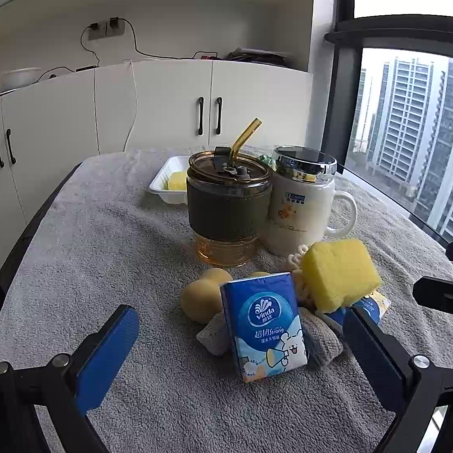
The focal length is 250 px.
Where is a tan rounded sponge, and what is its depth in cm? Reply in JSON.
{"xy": [204, 294], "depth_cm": 19.6}
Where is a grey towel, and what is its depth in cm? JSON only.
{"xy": [101, 262], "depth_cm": 26.2}
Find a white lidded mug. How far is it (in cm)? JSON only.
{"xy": [301, 203], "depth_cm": 25.7}
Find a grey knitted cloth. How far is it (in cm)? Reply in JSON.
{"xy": [319, 336], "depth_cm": 17.8}
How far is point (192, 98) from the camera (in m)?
0.700
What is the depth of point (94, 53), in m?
0.746
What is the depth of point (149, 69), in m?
0.600
